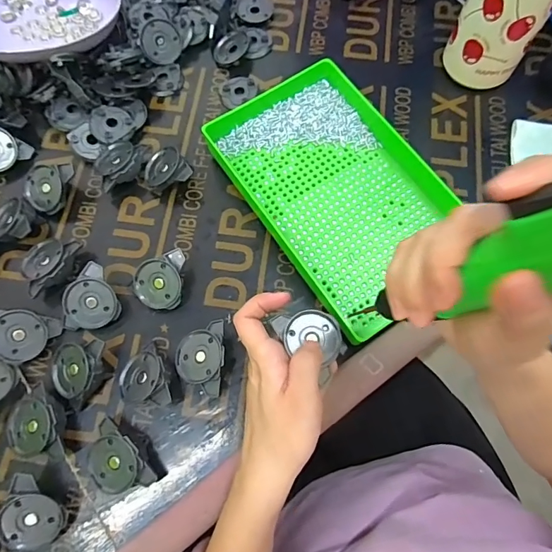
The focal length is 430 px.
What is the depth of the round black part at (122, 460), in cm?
33.3
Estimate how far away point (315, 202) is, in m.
0.396
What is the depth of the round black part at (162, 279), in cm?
38.2
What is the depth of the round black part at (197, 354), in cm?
35.9
